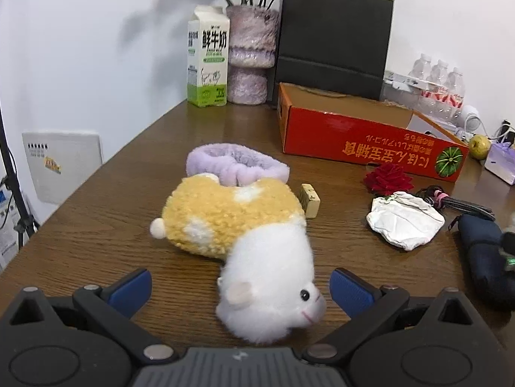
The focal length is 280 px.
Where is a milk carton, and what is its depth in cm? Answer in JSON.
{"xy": [207, 56], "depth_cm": 54.6}
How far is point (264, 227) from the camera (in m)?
0.174
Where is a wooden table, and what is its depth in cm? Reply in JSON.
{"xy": [100, 222], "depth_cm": 24.1}
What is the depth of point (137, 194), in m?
0.287
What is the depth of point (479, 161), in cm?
54.8
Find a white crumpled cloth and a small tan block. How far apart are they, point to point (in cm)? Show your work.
White crumpled cloth: pixel (406, 220), depth ≈ 26.2 cm
Small tan block: pixel (310, 195), depth ≈ 26.5 cm
Difference across the image ≈ 11.2 cm
Depth difference = 26.5 − 26.2 = 0.3 cm
Straight-line distance = √(difference across the image² + depth difference²) = √(11.2² + 0.3²) = 11.2 cm
